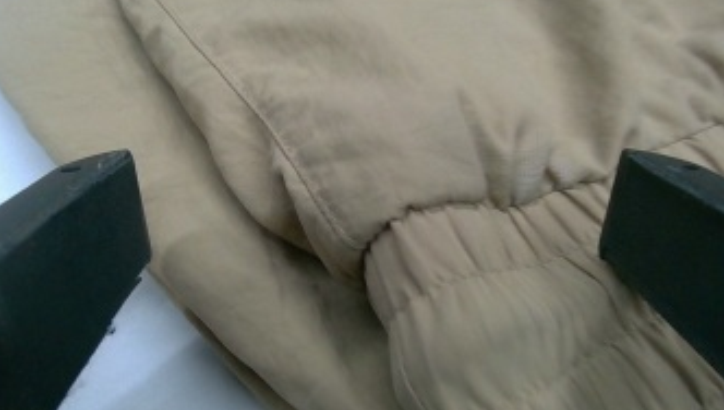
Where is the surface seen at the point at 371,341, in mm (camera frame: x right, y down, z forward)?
(2, 28, 99)

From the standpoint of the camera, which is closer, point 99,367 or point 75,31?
point 99,367

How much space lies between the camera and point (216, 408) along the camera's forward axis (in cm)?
10.0

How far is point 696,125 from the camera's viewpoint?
0.13 m

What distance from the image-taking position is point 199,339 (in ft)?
0.32

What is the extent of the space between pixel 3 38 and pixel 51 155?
4.4cm

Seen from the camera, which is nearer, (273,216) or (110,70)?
(273,216)

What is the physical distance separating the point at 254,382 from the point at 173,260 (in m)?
0.03

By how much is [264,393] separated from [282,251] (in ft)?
0.10

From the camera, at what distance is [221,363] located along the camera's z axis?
9.4 centimetres

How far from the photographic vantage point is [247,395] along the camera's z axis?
9.2cm

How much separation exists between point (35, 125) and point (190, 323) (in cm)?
6.6

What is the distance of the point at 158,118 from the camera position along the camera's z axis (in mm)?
122

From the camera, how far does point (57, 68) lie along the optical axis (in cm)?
12.5

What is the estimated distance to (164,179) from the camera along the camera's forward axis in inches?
4.39

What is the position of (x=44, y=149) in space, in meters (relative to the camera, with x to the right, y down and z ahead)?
(-0.078, -0.014, 0.113)
